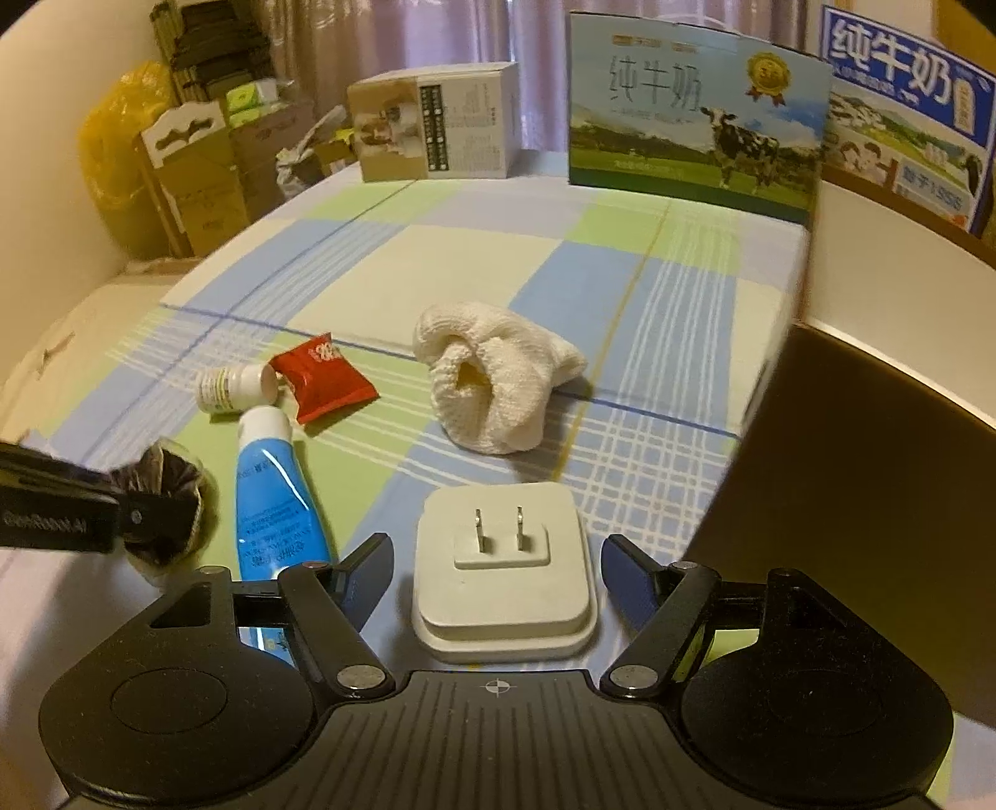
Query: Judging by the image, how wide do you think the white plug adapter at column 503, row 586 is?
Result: 2.1 inches or so.
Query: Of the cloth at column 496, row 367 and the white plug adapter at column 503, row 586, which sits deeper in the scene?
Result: The cloth is the more distant one.
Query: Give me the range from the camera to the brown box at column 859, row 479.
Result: It's roughly 3.6 inches from the lens.
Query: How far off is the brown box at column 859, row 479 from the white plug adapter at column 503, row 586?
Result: It's about 4.0 inches.
